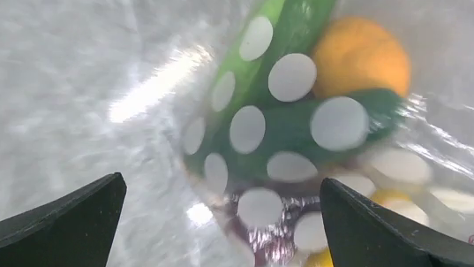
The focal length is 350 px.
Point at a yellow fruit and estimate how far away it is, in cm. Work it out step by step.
Position in the image: (357, 56)
Opposite edges: (313, 57), (407, 57)
Size in the image = 407 - 313 = 94 px
Actual size ≈ 5.5 cm
Distance from the camera = focal length · actual size / size in the image = 350 · 5.5 / 94 = 20.5 cm
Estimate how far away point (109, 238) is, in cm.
13.5
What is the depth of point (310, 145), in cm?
19.3
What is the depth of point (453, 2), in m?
0.287
